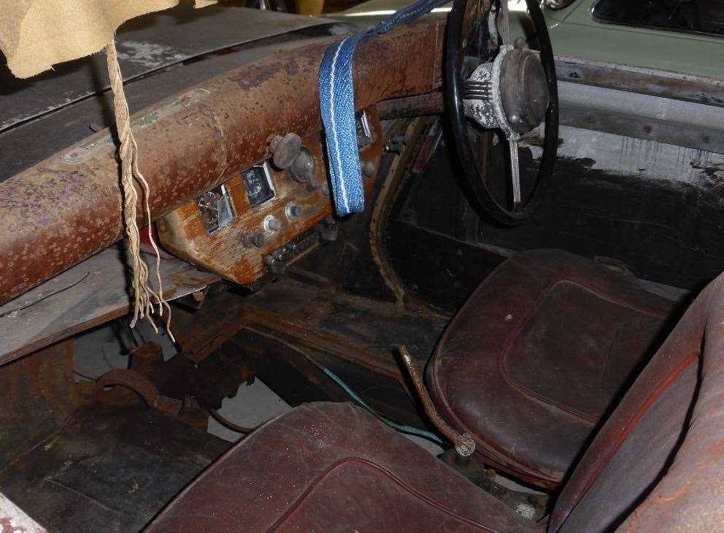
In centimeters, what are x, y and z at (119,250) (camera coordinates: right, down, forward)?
(-52, -3, 143)

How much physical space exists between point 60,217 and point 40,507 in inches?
35.3

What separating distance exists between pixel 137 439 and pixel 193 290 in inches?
21.2

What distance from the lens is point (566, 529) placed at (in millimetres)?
921

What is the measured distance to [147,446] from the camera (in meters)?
1.65

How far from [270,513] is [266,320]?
3.45 ft

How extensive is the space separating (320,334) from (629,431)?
1.20m

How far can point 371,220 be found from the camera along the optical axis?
2.17 meters

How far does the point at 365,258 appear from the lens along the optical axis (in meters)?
2.22

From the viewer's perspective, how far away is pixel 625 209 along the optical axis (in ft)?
6.12

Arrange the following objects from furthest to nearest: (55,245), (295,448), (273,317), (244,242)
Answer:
(273,317), (244,242), (295,448), (55,245)

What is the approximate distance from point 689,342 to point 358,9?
76.5 inches

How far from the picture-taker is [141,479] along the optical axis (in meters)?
1.57

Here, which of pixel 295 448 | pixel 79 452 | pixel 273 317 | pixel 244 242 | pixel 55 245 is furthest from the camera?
pixel 273 317

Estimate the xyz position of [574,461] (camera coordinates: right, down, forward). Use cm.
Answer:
(41, 38, 128)

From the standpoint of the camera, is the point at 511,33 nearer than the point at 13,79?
No

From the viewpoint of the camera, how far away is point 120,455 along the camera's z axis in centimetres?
162

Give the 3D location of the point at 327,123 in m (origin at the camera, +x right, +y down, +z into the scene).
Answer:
(-0.07, -0.28, 1.29)

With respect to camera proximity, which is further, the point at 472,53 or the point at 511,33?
the point at 511,33

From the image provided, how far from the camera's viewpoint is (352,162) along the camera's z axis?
1.29 metres

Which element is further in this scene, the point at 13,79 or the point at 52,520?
the point at 52,520

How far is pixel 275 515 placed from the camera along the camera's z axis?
1025 mm

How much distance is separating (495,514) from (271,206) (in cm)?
74
